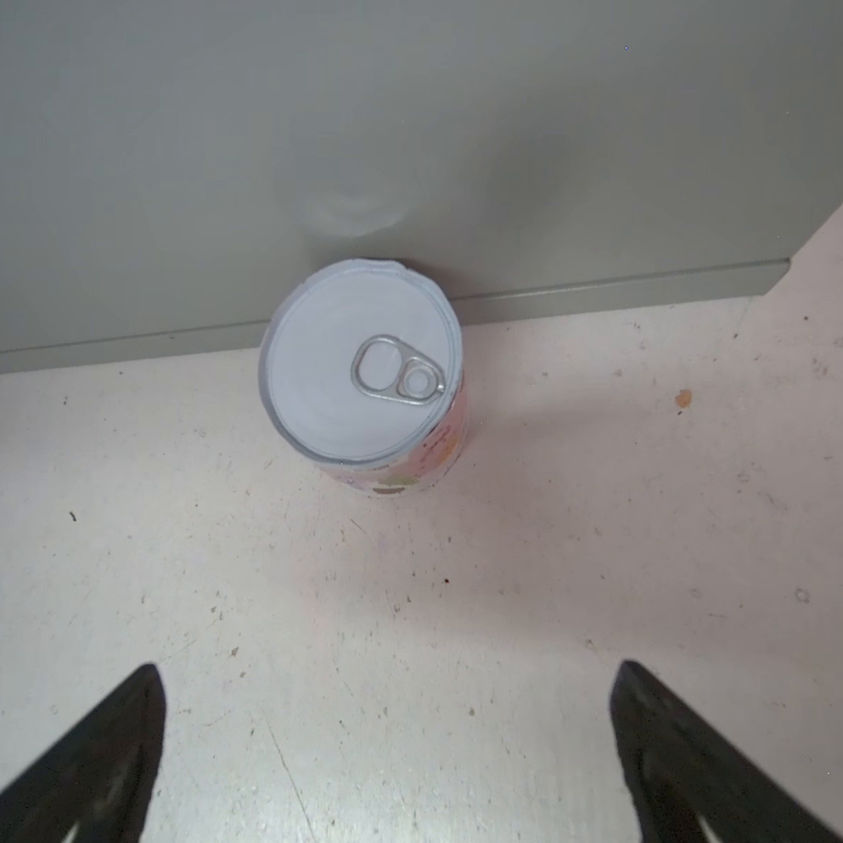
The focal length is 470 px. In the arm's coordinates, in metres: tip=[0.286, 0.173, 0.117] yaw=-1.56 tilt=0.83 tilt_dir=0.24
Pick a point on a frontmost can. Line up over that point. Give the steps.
Frontmost can: pixel (362, 343)
Spot straight below the gripper: (438, 642)
Error right in the picture: about -0.016 m
Error up in the picture: about 0.096 m
Picture right, in the arm's axes = (cos(yaw), sin(yaw)) = (cos(-1.56), sin(-1.56)) = (0.011, -1.000)
Picture up, in the arm's axes = (-sin(yaw), cos(yaw)) = (1.000, 0.011)
Move = error right * picture right + error up * picture up = -0.016 * (0.011, -1.000) + 0.096 * (1.000, 0.011) = (0.096, 0.017) m
Target = tip + move = (0.286, 0.173) + (0.096, 0.017) = (0.382, 0.190) m
Distance to move = sqrt(0.096^2 + 0.017^2) = 0.097 m
Lined up to begin with (within 0.02 m)? 0.097 >= 0.02, so no
